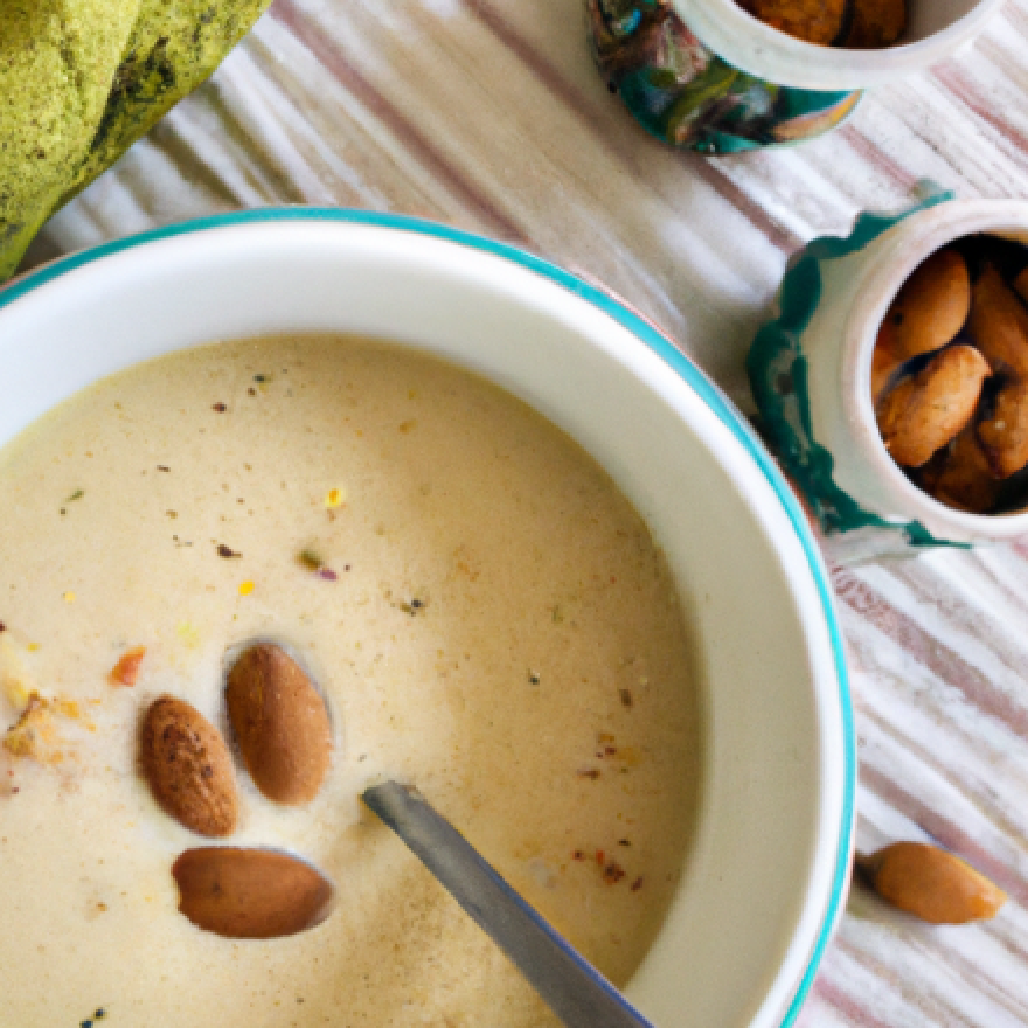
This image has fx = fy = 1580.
[request] Tell me if the roasted almond at <279, 725> is wider than 2.6 cm. Write 1 for yes and 0 for no.
[reply] 0
[request] What's your best estimate of how long the roasted almond at <279, 725> is in centimetres? A rough figure will do.
[reply] 2 cm
[request] the depth at the roasted almond at <279, 725> in centimetres? A rough figure will do.
[reply] 22 cm
